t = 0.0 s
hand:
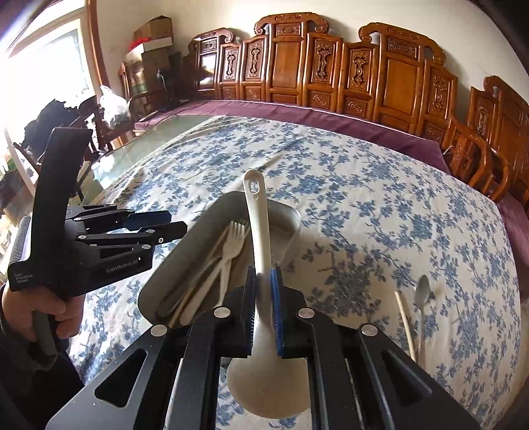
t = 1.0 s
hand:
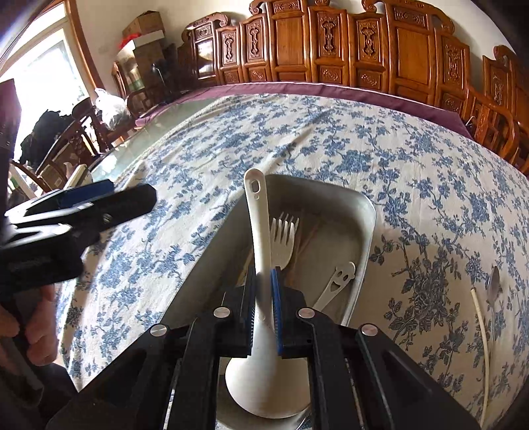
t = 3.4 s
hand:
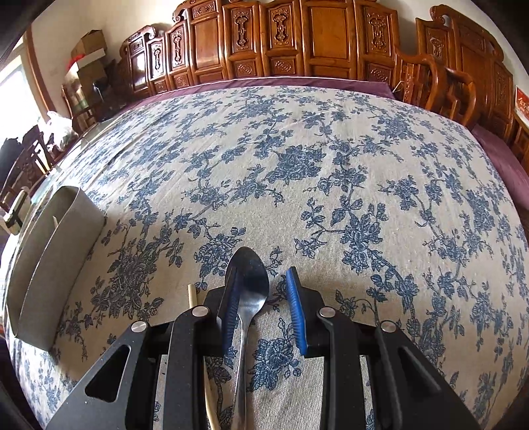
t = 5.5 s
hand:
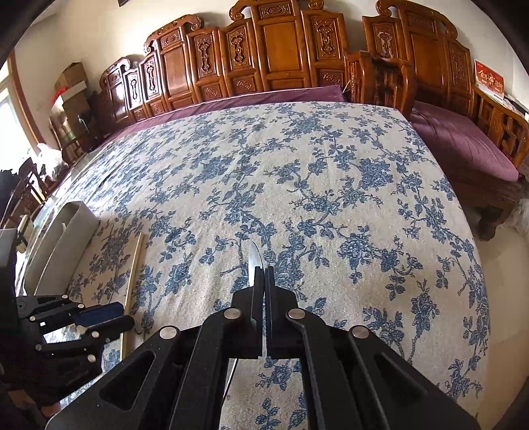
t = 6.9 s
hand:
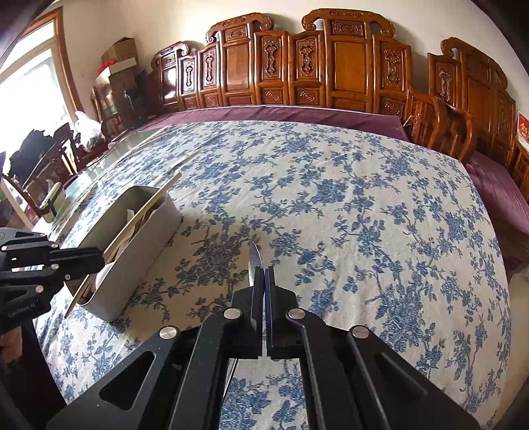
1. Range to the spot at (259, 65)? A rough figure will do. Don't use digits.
Ninety-seven centimetres.
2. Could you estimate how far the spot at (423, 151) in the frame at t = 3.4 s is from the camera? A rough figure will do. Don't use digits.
Nineteen centimetres.
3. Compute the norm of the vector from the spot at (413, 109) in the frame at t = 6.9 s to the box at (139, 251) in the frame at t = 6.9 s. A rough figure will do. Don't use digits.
One hundred seven centimetres.
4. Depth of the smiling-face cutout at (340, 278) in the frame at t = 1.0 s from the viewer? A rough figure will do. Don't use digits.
Seventeen centimetres.
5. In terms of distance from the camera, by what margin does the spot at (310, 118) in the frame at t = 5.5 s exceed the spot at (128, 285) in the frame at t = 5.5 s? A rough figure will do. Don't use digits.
Seventeen centimetres.
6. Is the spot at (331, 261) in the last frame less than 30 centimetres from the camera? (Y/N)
Y.
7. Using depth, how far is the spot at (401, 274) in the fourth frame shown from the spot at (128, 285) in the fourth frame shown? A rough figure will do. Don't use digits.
Twenty-eight centimetres.
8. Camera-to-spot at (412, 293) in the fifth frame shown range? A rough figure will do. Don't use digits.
Seventeen centimetres.
